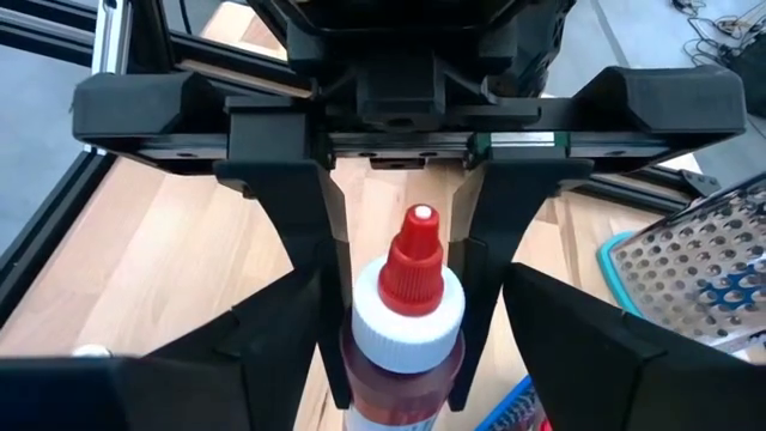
**How far apart are the jaw tips and the small red-capped bottle near (400, 335)? Tell me briefly.**
1.1 inches in a straight line.

